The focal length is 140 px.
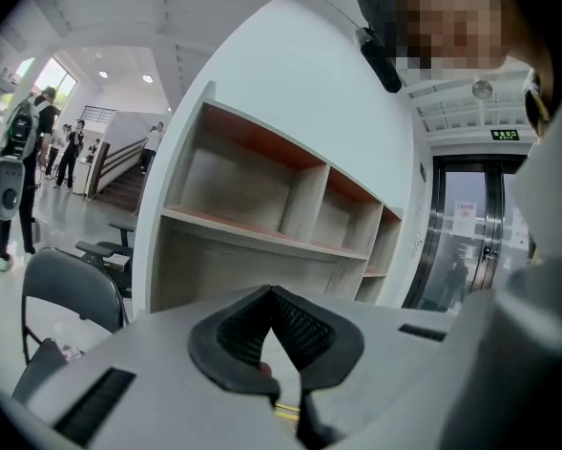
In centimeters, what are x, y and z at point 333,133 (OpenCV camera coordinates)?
(21.2, -35.8, 49.2)

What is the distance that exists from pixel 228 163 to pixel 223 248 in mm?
234

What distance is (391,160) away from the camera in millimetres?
738

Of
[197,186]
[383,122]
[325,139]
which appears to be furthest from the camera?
[383,122]

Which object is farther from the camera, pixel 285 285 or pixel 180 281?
pixel 285 285

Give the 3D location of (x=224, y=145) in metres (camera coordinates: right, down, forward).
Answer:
(-0.148, -0.210, 0.332)

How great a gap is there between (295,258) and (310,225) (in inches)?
7.81

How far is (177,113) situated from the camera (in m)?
0.259

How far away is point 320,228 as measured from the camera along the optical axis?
20.85 inches

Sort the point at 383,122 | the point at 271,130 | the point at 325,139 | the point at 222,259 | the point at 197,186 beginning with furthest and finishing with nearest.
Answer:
the point at 383,122 > the point at 325,139 > the point at 222,259 > the point at 197,186 > the point at 271,130

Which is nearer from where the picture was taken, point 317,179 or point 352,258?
point 317,179

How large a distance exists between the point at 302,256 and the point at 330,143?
0.436 m

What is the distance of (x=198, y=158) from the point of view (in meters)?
0.310

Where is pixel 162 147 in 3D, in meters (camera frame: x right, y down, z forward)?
(-0.293, -0.191, 0.262)

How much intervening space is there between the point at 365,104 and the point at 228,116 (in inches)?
31.38

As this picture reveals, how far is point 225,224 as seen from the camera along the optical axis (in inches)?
10.33

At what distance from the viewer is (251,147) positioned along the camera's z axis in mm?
347

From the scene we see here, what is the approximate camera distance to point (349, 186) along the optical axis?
438 millimetres

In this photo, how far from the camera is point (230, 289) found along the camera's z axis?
0.409 m

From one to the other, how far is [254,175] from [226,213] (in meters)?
0.133

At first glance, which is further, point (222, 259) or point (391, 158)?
point (391, 158)

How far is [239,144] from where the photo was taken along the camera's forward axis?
1.116 ft

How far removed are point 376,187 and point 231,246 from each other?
75.0cm
